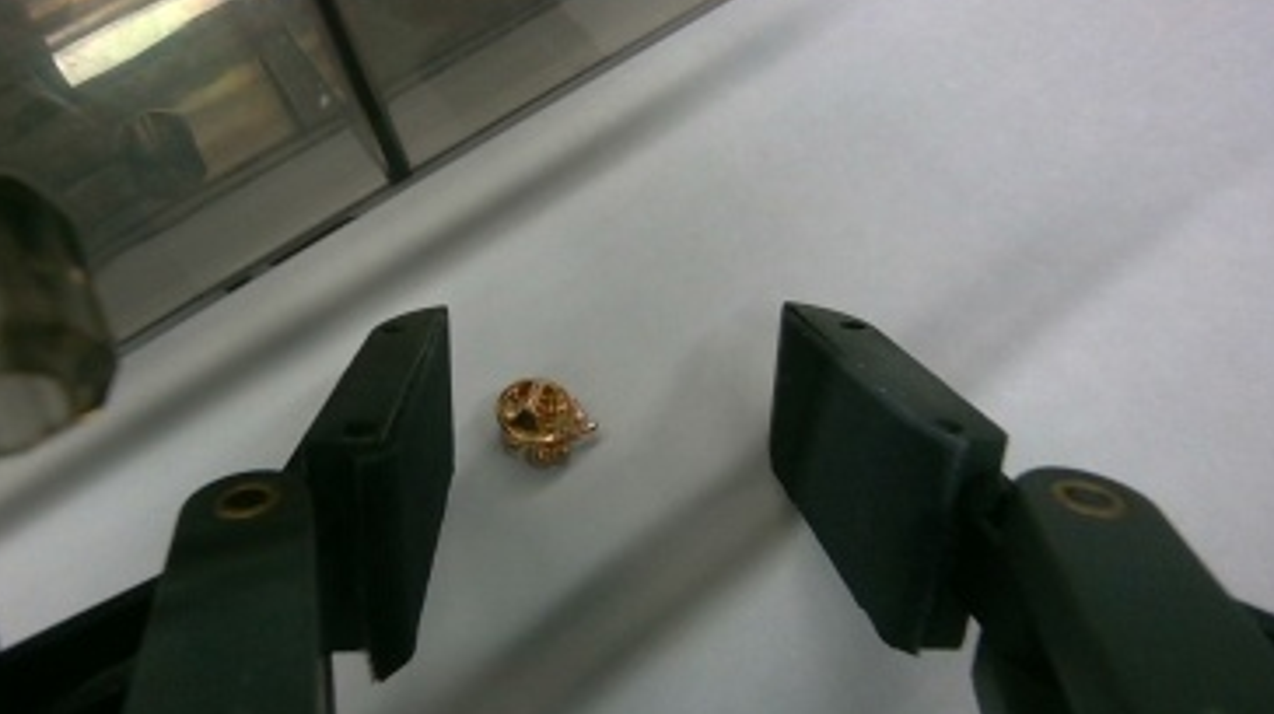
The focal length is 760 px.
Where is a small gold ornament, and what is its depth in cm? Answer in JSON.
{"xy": [544, 418], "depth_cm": 11.1}
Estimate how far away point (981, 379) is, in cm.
11.0
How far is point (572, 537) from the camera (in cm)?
10.7
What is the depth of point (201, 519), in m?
0.063
